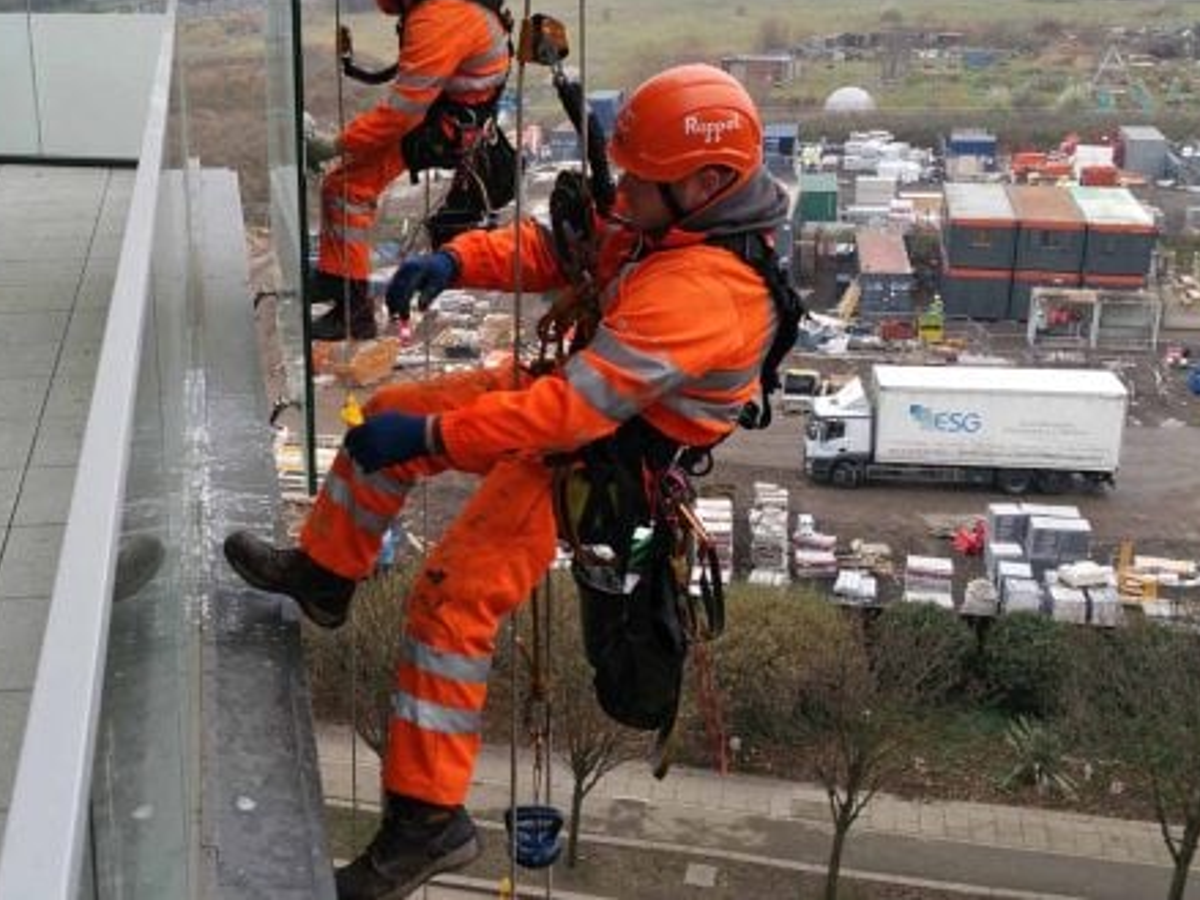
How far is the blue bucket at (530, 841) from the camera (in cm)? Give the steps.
Edge pixels: (533, 803), (533, 870)
True size ~ 18.8 cm
Apparent size = 870 - 803 = 67 px
Focal length ~ 1620 px
Depth = focal length * true size / apparent size = 1620 * 18.8 / 67 = 454.6 cm
